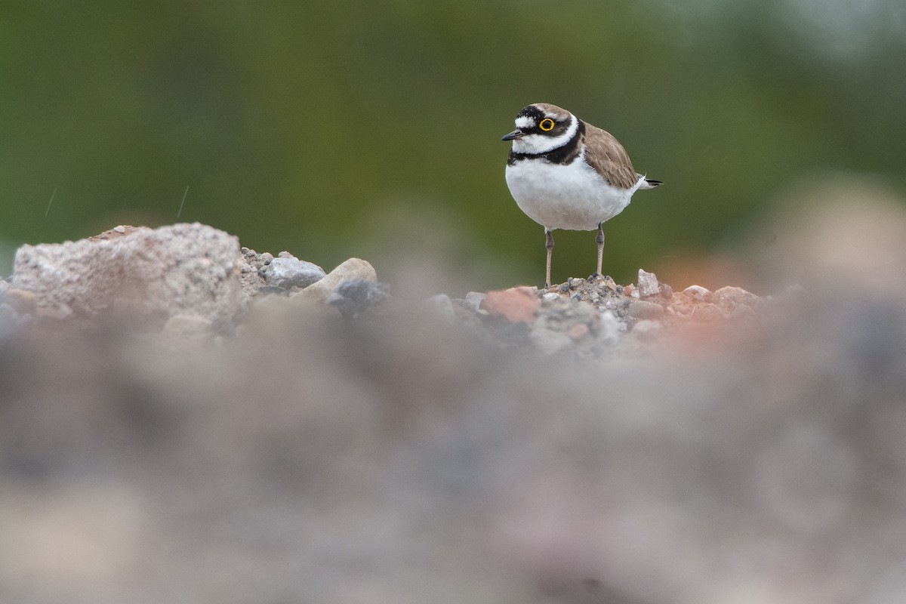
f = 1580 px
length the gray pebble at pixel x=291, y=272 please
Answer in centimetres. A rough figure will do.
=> 4 centimetres
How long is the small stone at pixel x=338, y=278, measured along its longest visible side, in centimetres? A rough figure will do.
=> 5 centimetres
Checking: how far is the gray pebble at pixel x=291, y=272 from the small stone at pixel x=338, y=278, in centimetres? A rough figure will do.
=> 8 centimetres
